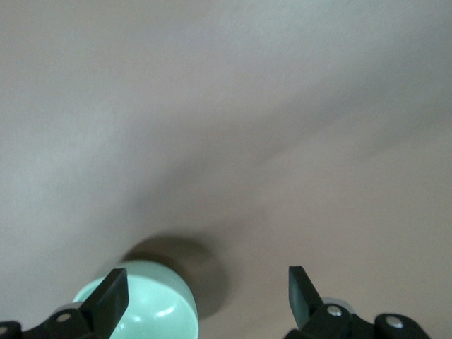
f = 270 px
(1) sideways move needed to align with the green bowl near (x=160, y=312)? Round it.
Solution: Roughly 7 cm to the left.
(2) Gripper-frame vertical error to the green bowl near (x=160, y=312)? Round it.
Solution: It's 13 cm down in the gripper's frame.
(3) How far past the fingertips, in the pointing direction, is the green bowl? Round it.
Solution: 15 cm or so.
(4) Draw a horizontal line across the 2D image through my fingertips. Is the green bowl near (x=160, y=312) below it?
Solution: Yes.
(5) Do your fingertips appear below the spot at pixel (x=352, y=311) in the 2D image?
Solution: No.
